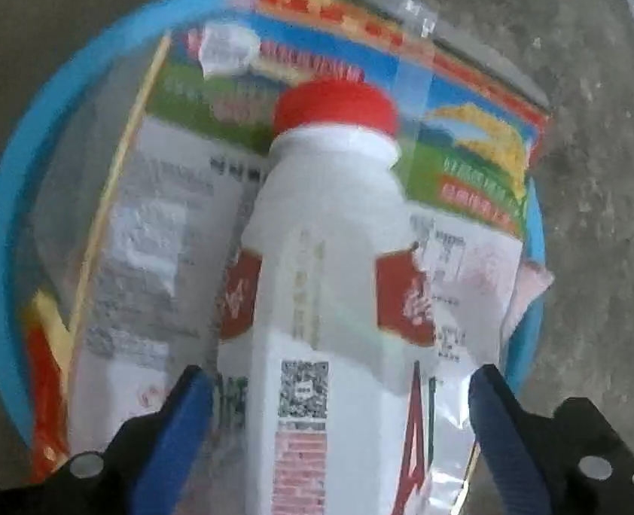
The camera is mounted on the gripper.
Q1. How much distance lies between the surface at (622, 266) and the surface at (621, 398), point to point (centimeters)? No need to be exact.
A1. Roughly 22 centimeters.

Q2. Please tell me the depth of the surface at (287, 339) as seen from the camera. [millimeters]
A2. Maybe 107 millimeters.

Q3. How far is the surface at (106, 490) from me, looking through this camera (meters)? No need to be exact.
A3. About 0.07 meters.

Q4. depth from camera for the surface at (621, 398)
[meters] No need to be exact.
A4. 0.60 meters, roughly.

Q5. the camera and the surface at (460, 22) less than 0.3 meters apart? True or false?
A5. False

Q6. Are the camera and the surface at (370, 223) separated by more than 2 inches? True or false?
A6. True

